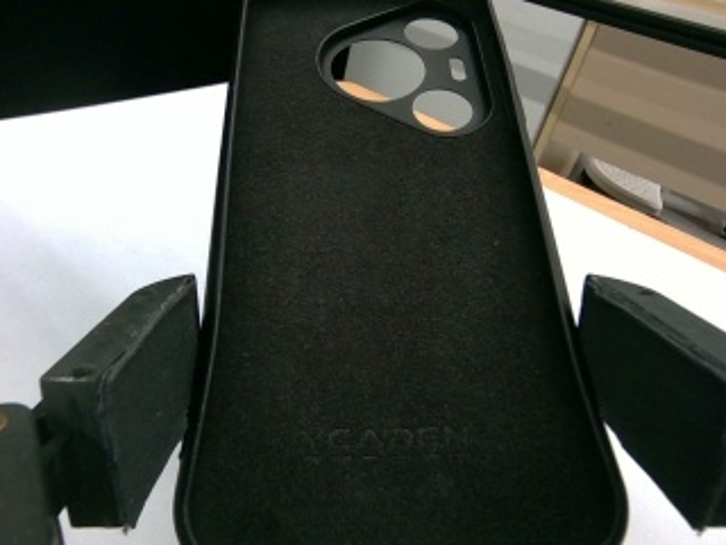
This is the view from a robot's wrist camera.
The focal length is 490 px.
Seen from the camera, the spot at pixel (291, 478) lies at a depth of 7.7 cm.
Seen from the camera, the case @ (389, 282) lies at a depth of 9.4 cm.
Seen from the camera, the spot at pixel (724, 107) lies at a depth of 119.1 cm.
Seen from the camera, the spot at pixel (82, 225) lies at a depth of 29.1 cm.
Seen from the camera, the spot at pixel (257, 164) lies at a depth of 10.6 cm.
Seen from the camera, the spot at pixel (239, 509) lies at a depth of 7.5 cm.
